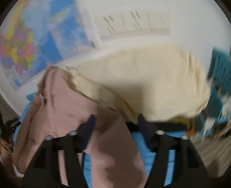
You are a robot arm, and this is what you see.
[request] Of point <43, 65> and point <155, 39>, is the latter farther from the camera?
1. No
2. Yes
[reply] 1
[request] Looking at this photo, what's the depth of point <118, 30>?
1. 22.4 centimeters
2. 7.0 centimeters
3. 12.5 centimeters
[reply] 1
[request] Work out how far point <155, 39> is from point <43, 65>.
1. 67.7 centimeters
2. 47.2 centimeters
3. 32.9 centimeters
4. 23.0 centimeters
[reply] 2
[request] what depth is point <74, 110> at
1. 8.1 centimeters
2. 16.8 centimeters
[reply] 2
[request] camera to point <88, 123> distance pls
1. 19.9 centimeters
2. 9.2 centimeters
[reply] 2
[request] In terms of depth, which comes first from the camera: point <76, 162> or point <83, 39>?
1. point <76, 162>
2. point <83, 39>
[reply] 1
